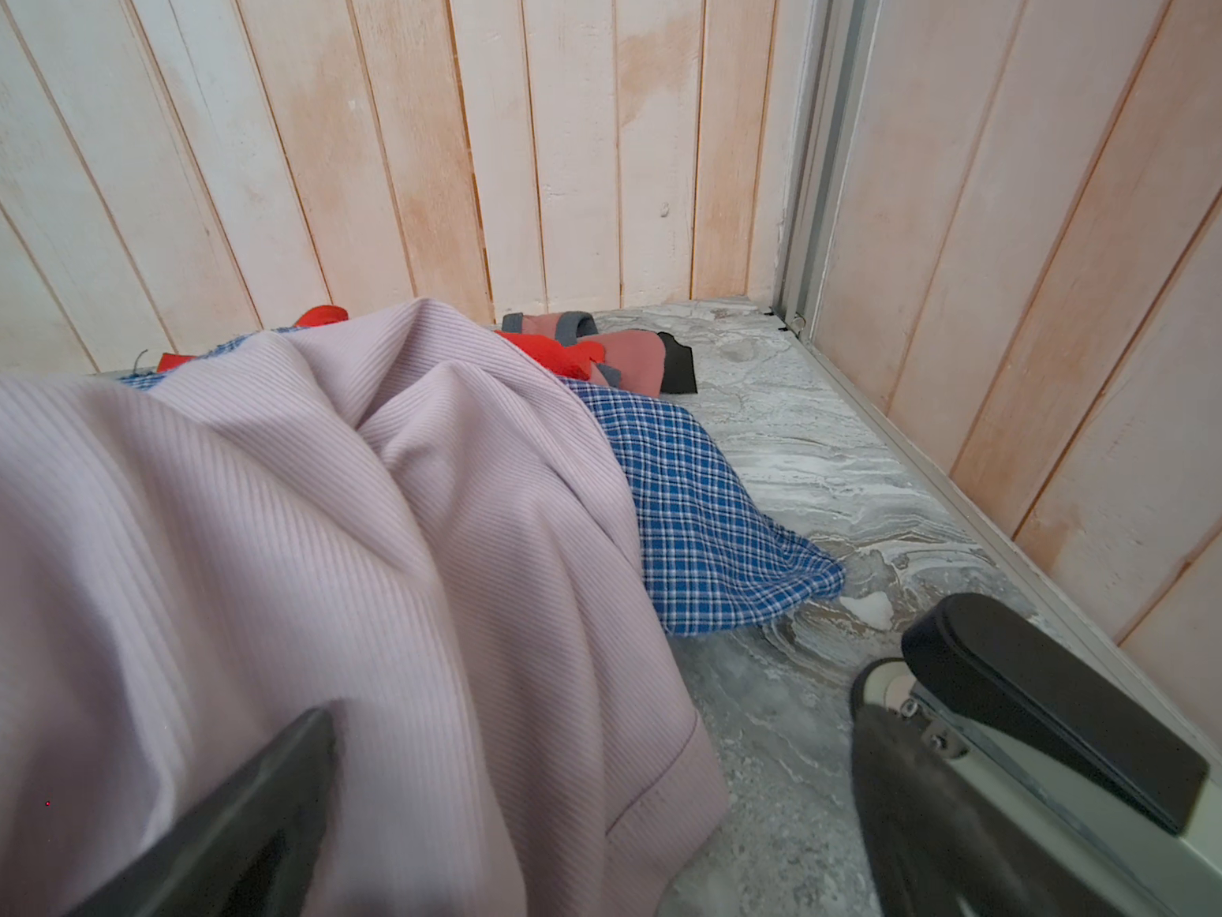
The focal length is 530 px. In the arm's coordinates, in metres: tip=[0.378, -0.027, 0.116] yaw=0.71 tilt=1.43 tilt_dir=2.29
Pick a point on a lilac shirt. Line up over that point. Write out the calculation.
Lilac shirt: pixel (239, 544)
Spot straight below the gripper: (605, 879)
Offset right in the picture ≈ -0.055 m
Offset up in the picture ≈ 0.014 m
Picture right, in the arm's axes = (cos(yaw), sin(yaw)) = (cos(0.71), sin(0.71)) = (0.758, 0.652)
Picture up, in the arm's axes = (-sin(yaw), cos(yaw)) = (-0.652, 0.758)
Move = offset right · picture right + offset up · picture up = -0.055 · (0.758, 0.652) + 0.014 · (-0.652, 0.758) = (-0.051, -0.025) m
New position = tip + move = (0.378, -0.027) + (-0.051, -0.025) = (0.327, -0.052) m
Distance to move = √((-0.051)² + (-0.025)²) = 0.057 m
Lined up before moving (within 0.02 m)? 0.057 ≥ 0.02, so no
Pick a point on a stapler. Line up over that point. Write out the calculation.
Stapler: pixel (1050, 709)
Spot straight below the gripper: (605, 879)
Offset right in the picture ≈ 0.120 m
Offset up in the picture ≈ 0.026 m
Picture right, in the arm's axes = (cos(yaw), sin(yaw)) = (cos(0.71), sin(0.71)) = (0.758, 0.652)
Picture up, in the arm's axes = (-sin(yaw), cos(yaw)) = (-0.652, 0.758)
Move = offset right · picture right + offset up · picture up = 0.120 · (0.758, 0.652) + 0.026 · (-0.652, 0.758) = (0.074, 0.098) m
New position = tip + move = (0.378, -0.027) + (0.074, 0.098) = (0.452, 0.071) m
Distance to move = √(0.074² + 0.098²) = 0.123 m
Lined up before moving (within 0.02 m)? 0.123 ≥ 0.02, so no
